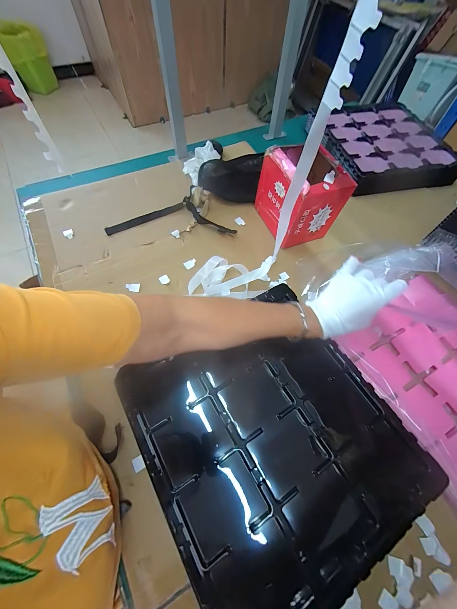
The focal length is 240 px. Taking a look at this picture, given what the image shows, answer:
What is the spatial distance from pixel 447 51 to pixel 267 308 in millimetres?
1958

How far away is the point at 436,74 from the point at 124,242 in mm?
1863

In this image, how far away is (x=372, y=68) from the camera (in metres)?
1.424

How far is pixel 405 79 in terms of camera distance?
1.376 meters

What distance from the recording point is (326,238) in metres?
0.551

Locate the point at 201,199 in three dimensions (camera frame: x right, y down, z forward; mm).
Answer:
(-66, -257, 587)

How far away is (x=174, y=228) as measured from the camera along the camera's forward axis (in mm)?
552

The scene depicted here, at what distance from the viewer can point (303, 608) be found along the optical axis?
0.812 ft

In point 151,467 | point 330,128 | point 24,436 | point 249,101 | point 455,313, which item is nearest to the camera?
point 24,436

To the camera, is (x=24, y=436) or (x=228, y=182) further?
(x=228, y=182)

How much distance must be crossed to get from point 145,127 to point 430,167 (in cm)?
221.9

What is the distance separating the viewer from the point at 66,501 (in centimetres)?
22.5

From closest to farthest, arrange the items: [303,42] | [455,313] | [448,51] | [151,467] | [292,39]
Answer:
[151,467], [455,313], [292,39], [448,51], [303,42]

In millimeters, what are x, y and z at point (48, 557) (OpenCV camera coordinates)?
(-141, 198, 184)

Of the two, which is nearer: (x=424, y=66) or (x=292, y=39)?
(x=292, y=39)

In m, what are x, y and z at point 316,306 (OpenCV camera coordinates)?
(0.133, 0.004, 0.352)

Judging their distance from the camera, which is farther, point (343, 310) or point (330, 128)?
point (330, 128)

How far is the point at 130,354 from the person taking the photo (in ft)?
0.809

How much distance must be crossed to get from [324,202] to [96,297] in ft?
1.401

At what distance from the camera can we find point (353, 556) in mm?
269

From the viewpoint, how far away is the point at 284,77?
0.640 m

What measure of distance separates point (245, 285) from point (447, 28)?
1.863 m

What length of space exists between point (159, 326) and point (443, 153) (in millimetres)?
858
